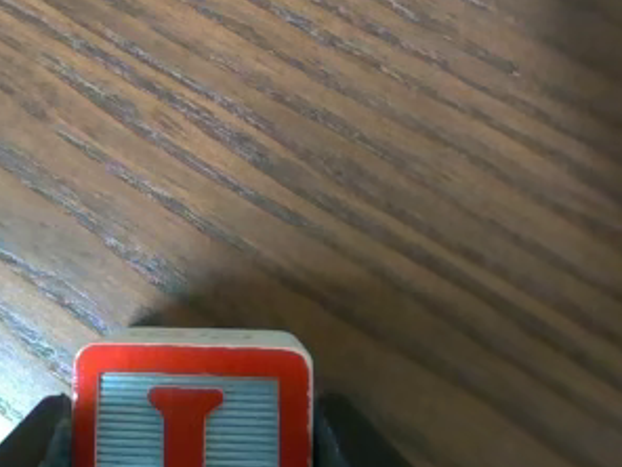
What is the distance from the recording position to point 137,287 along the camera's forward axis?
0.113 metres

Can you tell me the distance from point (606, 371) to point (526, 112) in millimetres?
43

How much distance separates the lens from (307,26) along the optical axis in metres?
0.119

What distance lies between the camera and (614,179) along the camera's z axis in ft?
0.396

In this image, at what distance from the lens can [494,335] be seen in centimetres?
11.7

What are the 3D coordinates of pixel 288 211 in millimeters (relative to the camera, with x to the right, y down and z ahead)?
(-4, -4, 116)

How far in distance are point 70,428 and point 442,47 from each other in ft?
0.279

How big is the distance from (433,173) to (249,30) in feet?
0.130

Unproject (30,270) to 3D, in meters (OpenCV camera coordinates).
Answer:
(-0.048, 0.007, 0.112)

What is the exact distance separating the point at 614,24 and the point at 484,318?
0.177 feet

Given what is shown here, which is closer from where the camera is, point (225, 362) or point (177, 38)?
point (225, 362)

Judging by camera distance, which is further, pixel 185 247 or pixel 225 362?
pixel 185 247

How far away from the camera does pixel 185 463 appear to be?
82 mm

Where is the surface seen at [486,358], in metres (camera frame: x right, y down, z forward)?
(0.027, 0.020, 0.117)

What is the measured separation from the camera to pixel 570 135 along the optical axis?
0.396ft

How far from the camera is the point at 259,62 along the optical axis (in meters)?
0.117

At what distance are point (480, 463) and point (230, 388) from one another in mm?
51

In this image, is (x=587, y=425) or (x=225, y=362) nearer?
(x=225, y=362)

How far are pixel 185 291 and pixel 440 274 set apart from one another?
42mm

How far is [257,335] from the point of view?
98 mm

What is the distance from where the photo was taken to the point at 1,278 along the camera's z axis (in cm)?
11.1
